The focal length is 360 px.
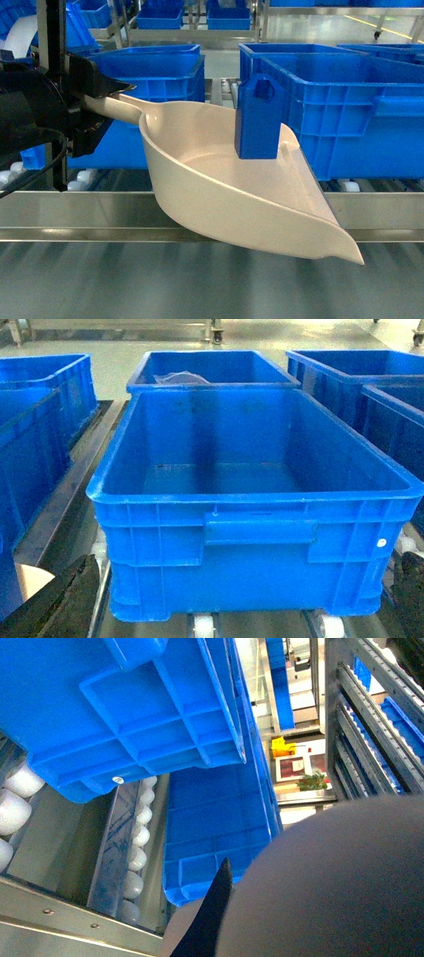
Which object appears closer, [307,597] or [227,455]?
[307,597]

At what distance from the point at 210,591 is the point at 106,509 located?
0.142 meters

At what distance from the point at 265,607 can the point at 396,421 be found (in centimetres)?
43.5

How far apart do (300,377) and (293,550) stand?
0.810 m

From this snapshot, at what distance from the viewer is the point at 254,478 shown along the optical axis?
738 millimetres

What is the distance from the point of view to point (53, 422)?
674 mm

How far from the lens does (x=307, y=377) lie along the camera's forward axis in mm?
1010

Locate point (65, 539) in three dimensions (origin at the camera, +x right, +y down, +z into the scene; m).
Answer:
(-0.228, 0.095, 0.534)

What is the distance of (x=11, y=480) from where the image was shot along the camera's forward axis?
49.9cm

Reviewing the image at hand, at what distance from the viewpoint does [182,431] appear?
0.736m

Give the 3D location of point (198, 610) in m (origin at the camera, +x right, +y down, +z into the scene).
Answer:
(-0.016, 0.146, 0.387)

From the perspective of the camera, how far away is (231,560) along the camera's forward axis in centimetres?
35.4

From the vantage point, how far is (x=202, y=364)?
109.3cm

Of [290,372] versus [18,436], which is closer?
[18,436]

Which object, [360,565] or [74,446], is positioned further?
[74,446]

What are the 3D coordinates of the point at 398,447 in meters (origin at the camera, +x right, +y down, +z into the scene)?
(0.329, -0.053, 0.647)

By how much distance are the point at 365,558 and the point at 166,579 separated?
205 millimetres

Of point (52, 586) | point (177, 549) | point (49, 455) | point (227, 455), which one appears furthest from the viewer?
point (227, 455)

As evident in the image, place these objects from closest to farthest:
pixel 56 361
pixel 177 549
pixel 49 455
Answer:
pixel 177 549, pixel 49 455, pixel 56 361

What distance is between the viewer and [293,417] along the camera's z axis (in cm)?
72.5

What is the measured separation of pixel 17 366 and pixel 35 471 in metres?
0.636

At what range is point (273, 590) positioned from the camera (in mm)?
381

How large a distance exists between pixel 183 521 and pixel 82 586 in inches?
9.49
